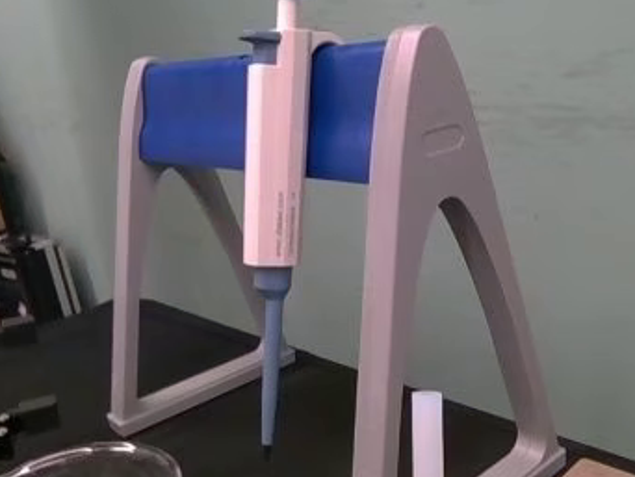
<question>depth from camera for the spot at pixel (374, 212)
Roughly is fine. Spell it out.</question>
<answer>Thirty-four centimetres</answer>
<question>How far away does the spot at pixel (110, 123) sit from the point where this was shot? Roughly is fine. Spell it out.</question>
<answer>One hundred forty centimetres</answer>
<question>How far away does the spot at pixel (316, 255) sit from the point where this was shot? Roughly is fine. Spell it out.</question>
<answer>One hundred three centimetres</answer>
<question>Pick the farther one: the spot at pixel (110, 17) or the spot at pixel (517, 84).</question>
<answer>The spot at pixel (110, 17)</answer>
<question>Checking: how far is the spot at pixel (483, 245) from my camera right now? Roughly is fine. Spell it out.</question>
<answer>Thirty-seven centimetres</answer>
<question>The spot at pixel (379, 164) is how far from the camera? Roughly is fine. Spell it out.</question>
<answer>Thirty-three centimetres</answer>
